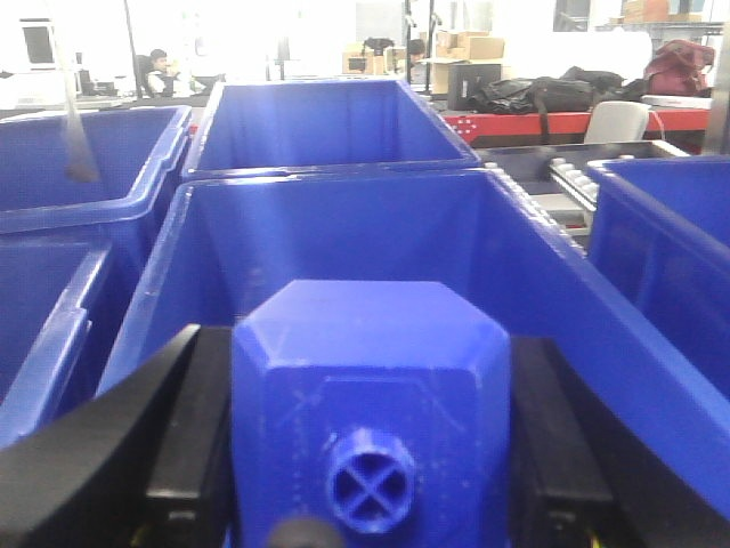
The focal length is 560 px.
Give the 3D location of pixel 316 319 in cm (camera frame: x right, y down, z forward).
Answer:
(-0.6, 1.1, 9.2)

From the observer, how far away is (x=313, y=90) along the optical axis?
1073 millimetres

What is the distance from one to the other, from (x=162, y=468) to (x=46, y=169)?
91.9 centimetres

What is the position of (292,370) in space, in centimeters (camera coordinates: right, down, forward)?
(-0.8, 1.7, 7.8)

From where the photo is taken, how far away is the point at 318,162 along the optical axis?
1090mm

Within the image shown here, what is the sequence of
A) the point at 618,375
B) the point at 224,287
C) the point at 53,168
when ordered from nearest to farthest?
the point at 618,375
the point at 224,287
the point at 53,168

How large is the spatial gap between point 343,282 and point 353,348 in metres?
0.029

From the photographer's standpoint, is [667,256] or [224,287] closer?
[667,256]

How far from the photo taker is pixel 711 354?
47.5 centimetres

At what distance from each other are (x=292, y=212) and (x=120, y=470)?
22.35 inches

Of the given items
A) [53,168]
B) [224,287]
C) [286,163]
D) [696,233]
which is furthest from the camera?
[286,163]

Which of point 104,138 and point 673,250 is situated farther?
point 104,138

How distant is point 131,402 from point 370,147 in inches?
40.48

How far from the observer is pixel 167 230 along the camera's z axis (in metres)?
0.492

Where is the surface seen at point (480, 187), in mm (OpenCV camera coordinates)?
(143, -69, 636)

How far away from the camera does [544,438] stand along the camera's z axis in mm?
81

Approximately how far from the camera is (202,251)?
0.571 metres

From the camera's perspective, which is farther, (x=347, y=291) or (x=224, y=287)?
(x=224, y=287)

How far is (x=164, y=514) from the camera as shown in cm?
7.6

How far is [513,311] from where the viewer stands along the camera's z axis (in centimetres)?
55.4

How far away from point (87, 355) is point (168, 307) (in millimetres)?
62

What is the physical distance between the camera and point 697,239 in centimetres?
47.1

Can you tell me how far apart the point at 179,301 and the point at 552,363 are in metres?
0.386
